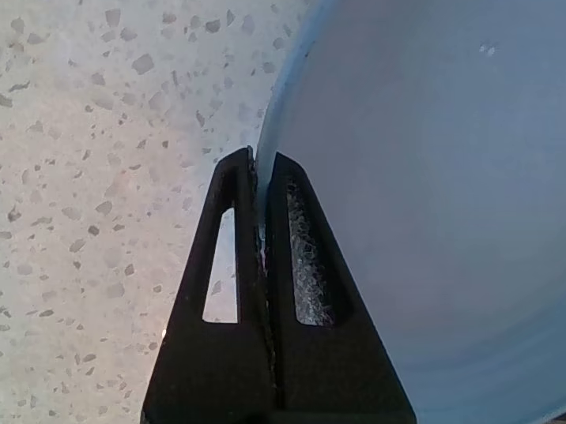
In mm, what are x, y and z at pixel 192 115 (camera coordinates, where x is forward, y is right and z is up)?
(126, -23, 24)

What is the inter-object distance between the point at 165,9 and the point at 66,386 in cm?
10.3

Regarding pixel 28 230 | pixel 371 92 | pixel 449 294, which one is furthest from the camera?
pixel 449 294

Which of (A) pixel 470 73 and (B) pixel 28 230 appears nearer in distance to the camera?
(B) pixel 28 230

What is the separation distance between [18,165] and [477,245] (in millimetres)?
152

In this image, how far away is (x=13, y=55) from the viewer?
10.0cm

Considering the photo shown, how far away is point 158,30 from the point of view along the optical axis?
11.3cm

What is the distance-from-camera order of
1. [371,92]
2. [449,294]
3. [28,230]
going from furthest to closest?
[449,294]
[371,92]
[28,230]

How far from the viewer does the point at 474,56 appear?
0.16 meters

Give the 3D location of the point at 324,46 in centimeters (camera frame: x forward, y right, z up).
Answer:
(13.8, 1.0, 4.4)

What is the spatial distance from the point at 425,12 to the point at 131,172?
0.09m

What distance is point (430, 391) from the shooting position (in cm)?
20.0

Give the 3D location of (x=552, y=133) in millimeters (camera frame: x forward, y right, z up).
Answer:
(182, 87, 26)

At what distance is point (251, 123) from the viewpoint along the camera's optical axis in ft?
0.44

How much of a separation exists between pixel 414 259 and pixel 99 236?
0.351 ft

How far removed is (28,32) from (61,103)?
0.054ft

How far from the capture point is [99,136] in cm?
11.5

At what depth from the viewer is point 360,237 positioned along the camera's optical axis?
0.17 meters

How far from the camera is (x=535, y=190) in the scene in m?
0.19

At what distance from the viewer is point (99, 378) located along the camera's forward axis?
0.14 m

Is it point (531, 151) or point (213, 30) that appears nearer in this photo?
point (213, 30)

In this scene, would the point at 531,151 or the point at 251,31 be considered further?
the point at 531,151

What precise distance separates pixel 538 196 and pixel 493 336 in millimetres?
58
